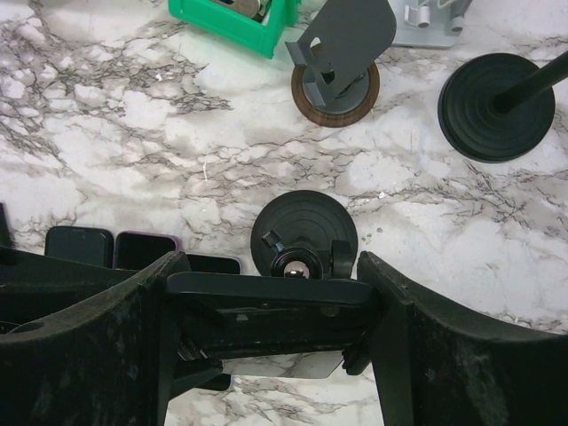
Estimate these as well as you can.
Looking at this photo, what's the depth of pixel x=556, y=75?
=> Approximately 265 millimeters.
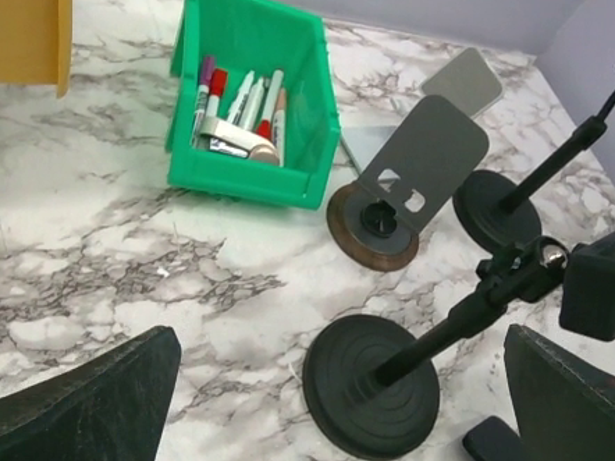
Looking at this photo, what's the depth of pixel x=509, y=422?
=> Approximately 438 millimeters.
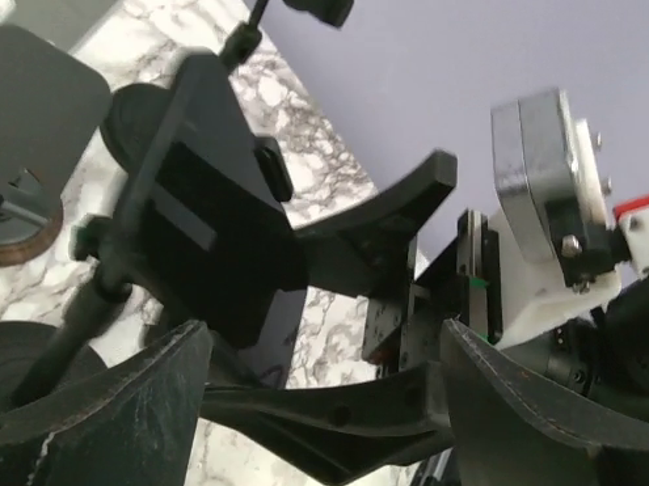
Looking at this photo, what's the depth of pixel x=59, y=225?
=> Approximately 385 millimeters.
